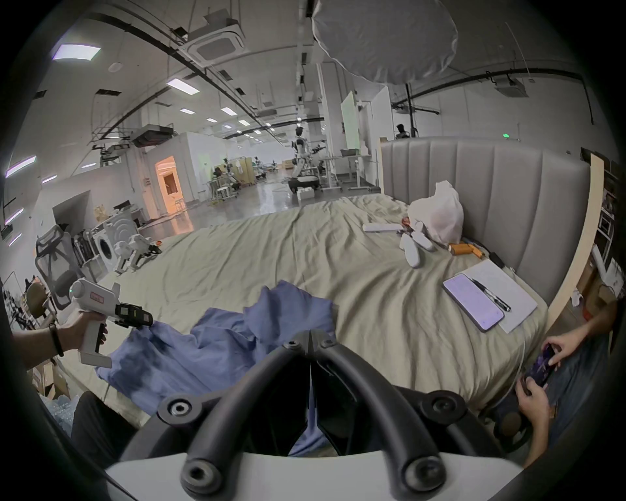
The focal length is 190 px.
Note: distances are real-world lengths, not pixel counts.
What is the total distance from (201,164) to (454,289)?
7.92 m

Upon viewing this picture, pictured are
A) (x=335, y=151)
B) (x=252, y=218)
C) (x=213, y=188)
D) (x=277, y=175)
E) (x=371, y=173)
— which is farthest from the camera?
(x=277, y=175)

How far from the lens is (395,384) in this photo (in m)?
0.21

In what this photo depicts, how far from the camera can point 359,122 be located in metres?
3.34

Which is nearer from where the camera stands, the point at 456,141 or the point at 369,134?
the point at 456,141

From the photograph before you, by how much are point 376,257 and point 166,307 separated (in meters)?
0.64

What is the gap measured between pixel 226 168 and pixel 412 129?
665.4cm

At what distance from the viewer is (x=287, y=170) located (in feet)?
21.06

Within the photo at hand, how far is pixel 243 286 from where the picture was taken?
1.575 ft

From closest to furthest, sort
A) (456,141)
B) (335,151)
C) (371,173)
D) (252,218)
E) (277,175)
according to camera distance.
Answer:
(456,141) < (252,218) < (371,173) < (335,151) < (277,175)

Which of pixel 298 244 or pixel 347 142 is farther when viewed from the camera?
pixel 347 142

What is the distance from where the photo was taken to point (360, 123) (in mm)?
3372

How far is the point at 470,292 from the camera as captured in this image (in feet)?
1.04

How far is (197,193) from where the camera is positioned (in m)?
5.88

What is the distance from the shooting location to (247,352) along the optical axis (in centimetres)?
29.9

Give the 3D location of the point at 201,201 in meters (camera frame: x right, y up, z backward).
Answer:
(-4.219, 1.873, -5.993)

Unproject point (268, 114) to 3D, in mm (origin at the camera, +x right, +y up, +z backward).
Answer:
(-1799, 5481, -6000)

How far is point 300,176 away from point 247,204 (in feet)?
4.65

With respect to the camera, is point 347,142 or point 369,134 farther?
point 347,142

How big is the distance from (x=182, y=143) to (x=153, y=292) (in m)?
7.46

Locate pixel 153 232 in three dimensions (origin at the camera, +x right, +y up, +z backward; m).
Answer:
(-4.469, 0.511, -3.920)

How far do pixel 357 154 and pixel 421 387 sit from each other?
395.6 cm

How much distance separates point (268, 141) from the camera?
251.96 inches
